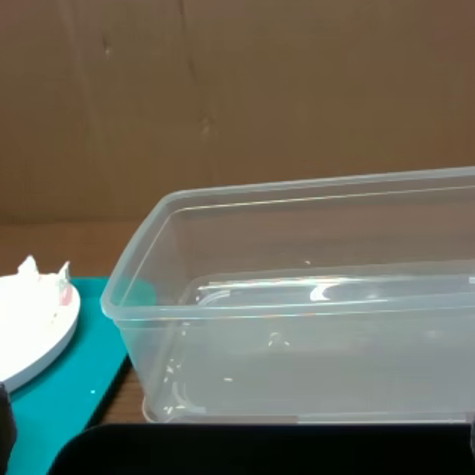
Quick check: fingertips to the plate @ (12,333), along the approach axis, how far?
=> 0.282 meters.
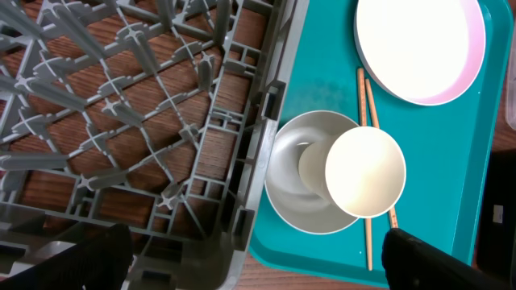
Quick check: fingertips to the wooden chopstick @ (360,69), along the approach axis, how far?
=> 0.252 meters.
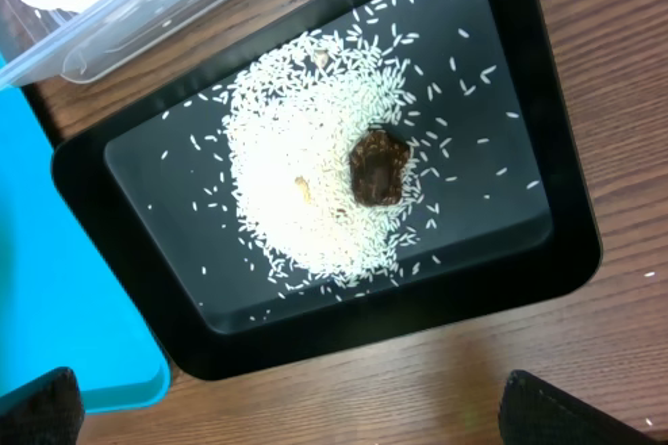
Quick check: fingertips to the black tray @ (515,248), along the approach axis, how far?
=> 0.167 meters.
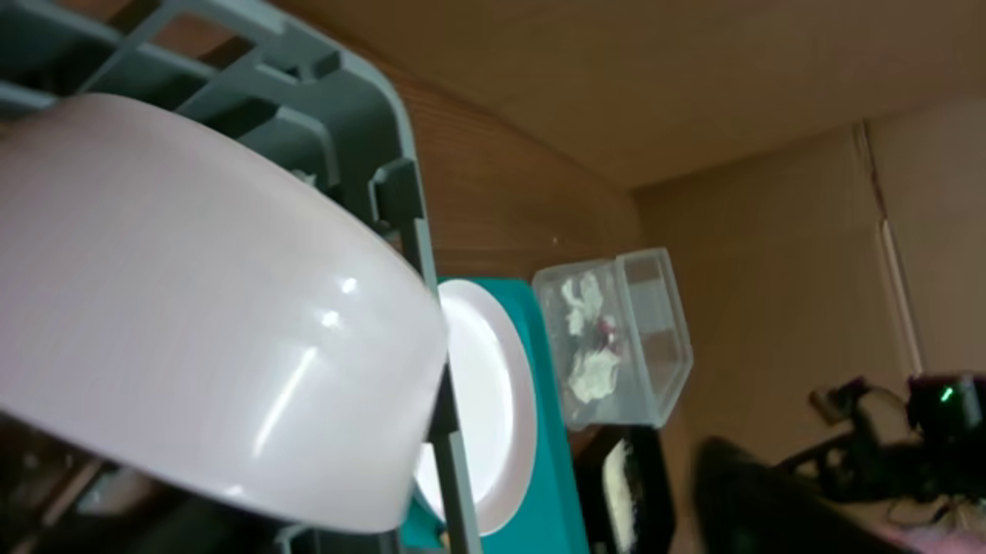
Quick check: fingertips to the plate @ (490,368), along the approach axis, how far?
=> 0.291 meters.
